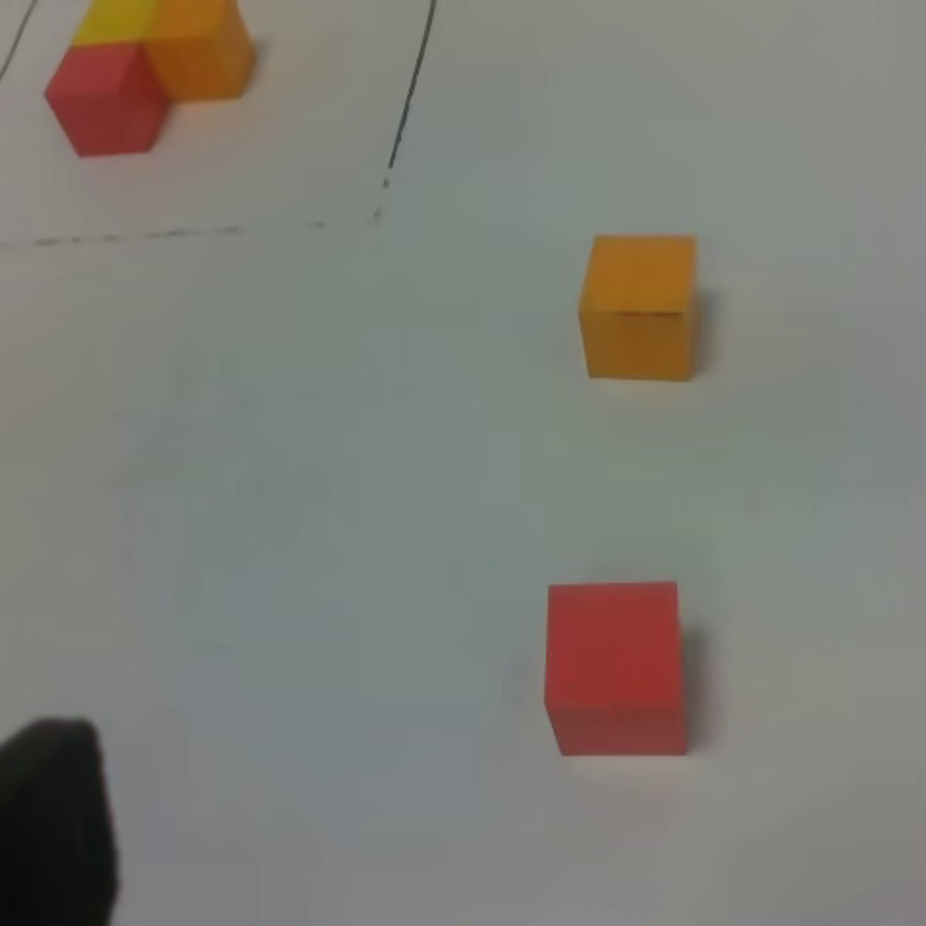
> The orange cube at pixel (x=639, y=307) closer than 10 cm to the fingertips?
no
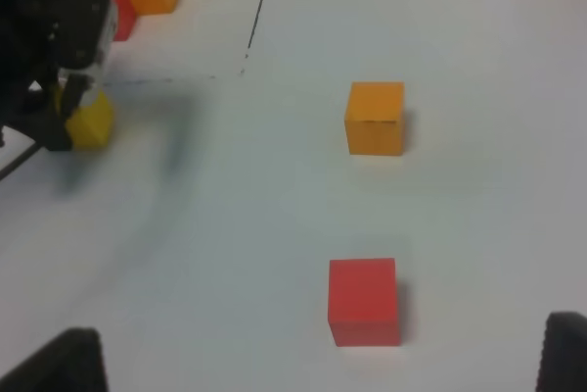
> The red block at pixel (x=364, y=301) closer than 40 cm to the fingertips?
yes
